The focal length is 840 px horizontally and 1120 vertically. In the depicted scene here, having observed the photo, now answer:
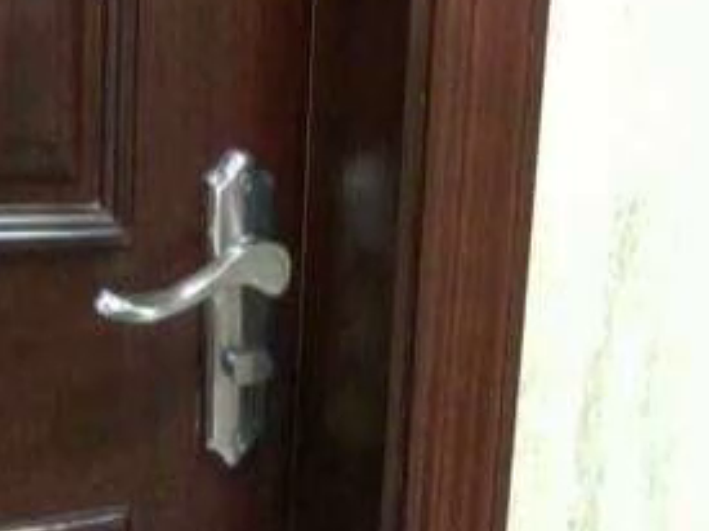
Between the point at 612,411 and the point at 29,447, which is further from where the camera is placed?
the point at 612,411

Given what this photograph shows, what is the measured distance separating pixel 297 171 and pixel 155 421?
0.155 metres

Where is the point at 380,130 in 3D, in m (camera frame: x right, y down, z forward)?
(0.013, -0.060, 0.510)

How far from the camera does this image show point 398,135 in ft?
1.636

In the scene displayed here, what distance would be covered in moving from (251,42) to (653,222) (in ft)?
0.937

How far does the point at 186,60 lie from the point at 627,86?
283 mm

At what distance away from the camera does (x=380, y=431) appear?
1.690ft

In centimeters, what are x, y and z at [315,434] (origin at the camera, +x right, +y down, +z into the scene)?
(-2.7, 8.5, 56.2)

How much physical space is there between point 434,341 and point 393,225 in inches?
2.20

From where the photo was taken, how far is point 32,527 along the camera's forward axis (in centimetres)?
49.0

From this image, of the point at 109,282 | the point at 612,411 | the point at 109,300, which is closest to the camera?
the point at 109,300

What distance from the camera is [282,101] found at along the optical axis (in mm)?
552

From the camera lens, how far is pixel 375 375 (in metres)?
0.518

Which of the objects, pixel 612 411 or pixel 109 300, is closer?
pixel 109 300

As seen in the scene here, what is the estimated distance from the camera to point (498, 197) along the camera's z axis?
498 mm

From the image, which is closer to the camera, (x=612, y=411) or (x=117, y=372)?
(x=117, y=372)

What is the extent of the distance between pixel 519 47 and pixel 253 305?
195 millimetres

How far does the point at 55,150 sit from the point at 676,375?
445 mm

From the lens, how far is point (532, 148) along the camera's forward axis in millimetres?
502

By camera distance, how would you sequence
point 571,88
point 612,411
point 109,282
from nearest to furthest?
point 109,282 < point 571,88 < point 612,411

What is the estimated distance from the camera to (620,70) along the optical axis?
574 millimetres

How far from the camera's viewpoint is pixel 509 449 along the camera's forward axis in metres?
0.517

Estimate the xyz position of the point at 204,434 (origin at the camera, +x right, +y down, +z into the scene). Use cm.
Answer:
(-9.9, 8.4, 54.7)
